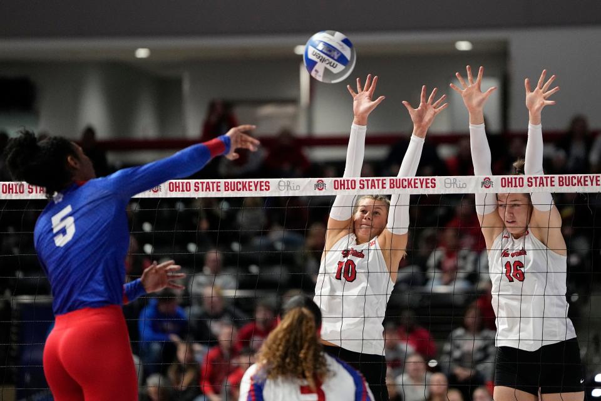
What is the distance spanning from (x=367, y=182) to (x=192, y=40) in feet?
51.3

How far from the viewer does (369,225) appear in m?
10.9

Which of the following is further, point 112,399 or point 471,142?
point 471,142

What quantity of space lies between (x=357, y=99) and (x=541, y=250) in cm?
182

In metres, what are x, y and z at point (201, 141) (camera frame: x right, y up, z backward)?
(-1.57, 0.94, -25.81)

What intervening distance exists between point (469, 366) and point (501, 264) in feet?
23.4

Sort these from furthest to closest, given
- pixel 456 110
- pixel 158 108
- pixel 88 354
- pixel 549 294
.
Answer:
pixel 158 108, pixel 456 110, pixel 549 294, pixel 88 354

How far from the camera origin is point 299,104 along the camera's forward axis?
31.5 m

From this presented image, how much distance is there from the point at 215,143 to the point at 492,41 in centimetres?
1799

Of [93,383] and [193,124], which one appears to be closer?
[93,383]

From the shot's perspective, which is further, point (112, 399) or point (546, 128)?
point (546, 128)

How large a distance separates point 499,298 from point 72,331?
3.86m

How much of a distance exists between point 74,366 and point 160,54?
69.0ft

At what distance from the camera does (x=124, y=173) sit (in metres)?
7.57

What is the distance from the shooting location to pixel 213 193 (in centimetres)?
1131

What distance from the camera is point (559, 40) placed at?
25156 millimetres

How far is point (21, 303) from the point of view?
63.4 ft

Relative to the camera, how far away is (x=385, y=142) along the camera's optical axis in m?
27.6

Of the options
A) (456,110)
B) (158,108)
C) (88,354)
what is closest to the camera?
(88,354)

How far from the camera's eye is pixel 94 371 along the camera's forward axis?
720cm

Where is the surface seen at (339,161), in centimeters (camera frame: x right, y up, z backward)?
(64, 65, -2673)

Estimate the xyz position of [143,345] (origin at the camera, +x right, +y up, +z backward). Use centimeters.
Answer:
(-181, -167, -1866)

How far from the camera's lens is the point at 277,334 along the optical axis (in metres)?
6.93
